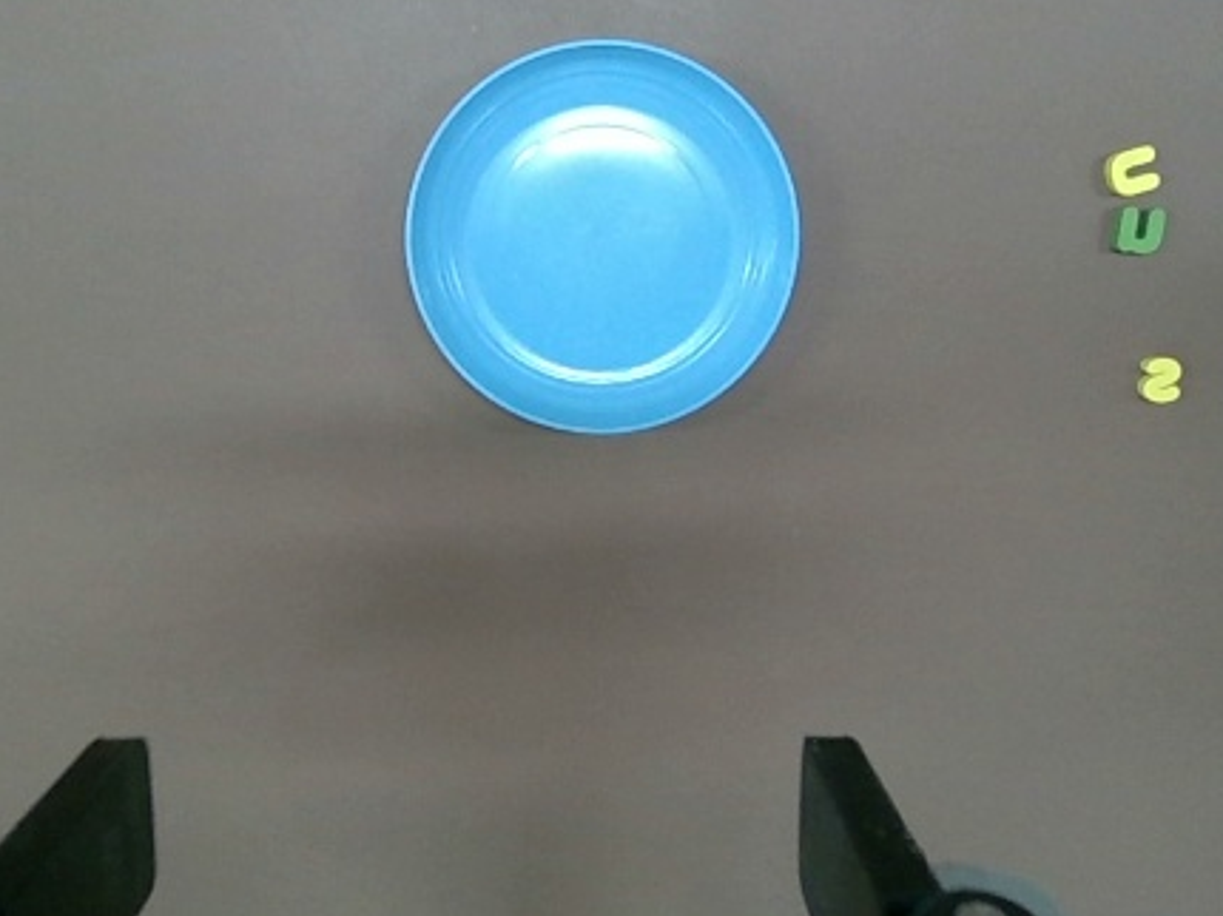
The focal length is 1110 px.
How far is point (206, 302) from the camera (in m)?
0.579
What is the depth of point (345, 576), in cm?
60.3
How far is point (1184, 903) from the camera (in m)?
0.642
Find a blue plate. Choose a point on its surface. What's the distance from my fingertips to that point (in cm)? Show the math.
Where the fingertips would meet: at (480, 762), depth ~ 16.4 cm
Blue plate: at (601, 206), depth ~ 56.9 cm
Ahead = object depth - fingertip depth = 56.9 - 16.4 = 40.5 cm
Right of the fingertips ~ 3.7 cm
Down from the fingertips ~ -13.4 cm
Distance = sqrt(ahead**2 + right**2 + down**2) = sqrt(40.5**2 + 3.7**2 + (-13.4)**2) = 42.8 cm
